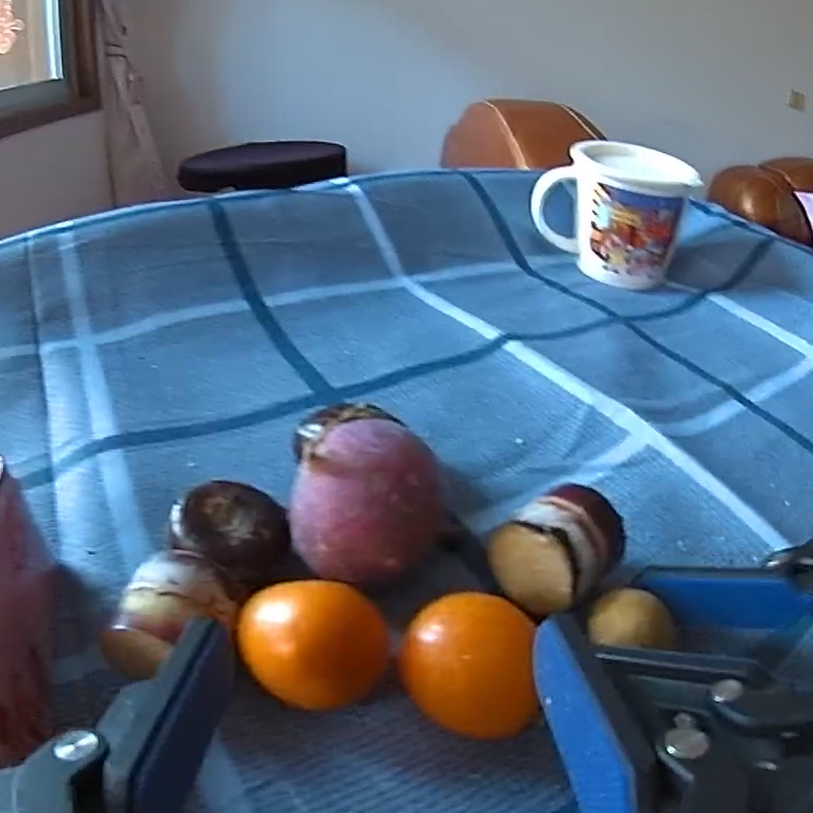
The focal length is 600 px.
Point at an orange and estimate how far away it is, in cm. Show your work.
Position in the image: (311, 641)
Edge pixels: (313, 580), (313, 710)
Size in pixels = 710 - 580 = 130 px
Physical size ~ 3.3 cm
Depth = focal length * physical size / size in pixels = 600 * 3.3 / 130 = 15.2 cm
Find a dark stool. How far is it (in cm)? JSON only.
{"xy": [256, 166], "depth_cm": 175.2}
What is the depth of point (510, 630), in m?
0.14
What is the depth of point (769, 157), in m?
2.01
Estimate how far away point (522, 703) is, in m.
0.14
